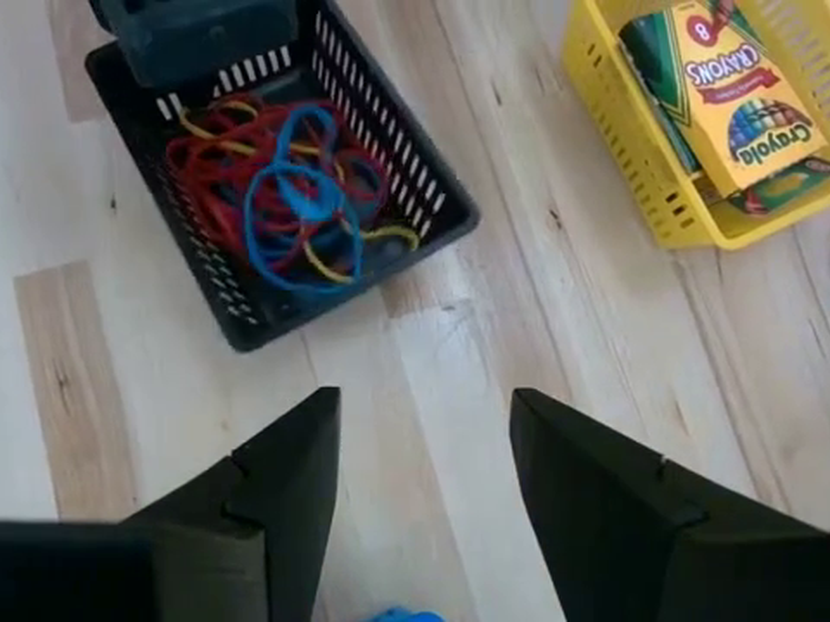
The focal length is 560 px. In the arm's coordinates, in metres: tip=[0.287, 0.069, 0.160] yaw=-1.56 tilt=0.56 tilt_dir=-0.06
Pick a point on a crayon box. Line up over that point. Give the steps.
Crayon box: at (735, 104)
Spot straight below the gripper: (379, 421)
Gap right in the picture ≈ 0.171 m
Gap up in the picture ≈ 0.151 m
Picture right, in the arm's axes = (cos(yaw), sin(yaw)) = (cos(-1.56), sin(-1.56)) = (0.011, -1.000)
Picture up, in the arm's axes = (-sin(yaw), cos(yaw)) = (1.000, 0.011)
Move = gap right × picture right + gap up × picture up = 0.171 × (0.011, -1.000) + 0.151 × (1.000, 0.011) = (0.153, -0.169) m
New position = tip + move = (0.287, 0.069) + (0.153, -0.169) = (0.440, -0.100) m
Distance to move = √(0.153² + (-0.169)²) = 0.228 m
Already lined up (within 0.02 m)? 0.228 ≥ 0.02, so no
